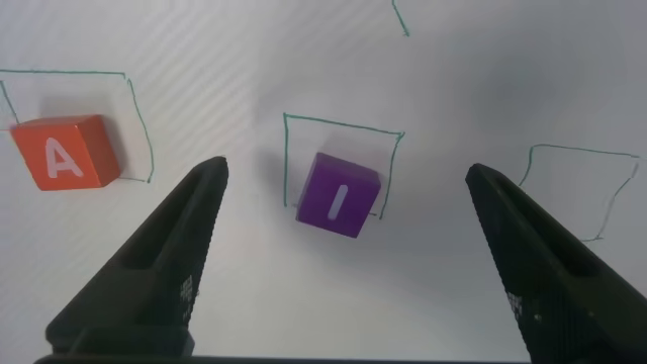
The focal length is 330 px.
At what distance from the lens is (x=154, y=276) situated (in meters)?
0.074

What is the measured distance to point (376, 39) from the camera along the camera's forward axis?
0.423 ft

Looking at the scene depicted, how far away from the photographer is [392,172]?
0.153 meters

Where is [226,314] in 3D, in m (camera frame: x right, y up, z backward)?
(-0.056, -0.077, -0.194)

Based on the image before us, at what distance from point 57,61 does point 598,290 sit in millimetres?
198

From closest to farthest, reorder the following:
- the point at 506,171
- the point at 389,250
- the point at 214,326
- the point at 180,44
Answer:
the point at 180,44 → the point at 506,171 → the point at 389,250 → the point at 214,326

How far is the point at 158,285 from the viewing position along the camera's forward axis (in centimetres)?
7.4

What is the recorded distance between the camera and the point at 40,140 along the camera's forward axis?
0.134 m

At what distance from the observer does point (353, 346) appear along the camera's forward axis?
203mm

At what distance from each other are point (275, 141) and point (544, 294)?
0.366 feet

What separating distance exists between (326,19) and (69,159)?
0.396ft

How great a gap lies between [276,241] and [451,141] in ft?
0.321

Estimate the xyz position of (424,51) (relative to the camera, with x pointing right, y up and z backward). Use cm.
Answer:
(4.1, 5.4, -13.0)

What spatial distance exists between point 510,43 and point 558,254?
0.285 feet

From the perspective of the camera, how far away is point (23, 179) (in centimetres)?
15.8

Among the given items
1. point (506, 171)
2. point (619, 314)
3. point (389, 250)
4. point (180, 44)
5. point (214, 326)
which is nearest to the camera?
point (619, 314)

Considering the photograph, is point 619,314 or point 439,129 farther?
point 439,129

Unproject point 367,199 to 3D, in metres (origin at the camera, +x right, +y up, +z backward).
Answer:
(0.020, -0.006, -0.142)

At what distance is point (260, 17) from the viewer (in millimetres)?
126

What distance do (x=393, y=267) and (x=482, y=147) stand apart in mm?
76

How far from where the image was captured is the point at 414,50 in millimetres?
130

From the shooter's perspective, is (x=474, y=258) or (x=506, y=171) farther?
(x=474, y=258)

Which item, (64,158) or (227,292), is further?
(227,292)
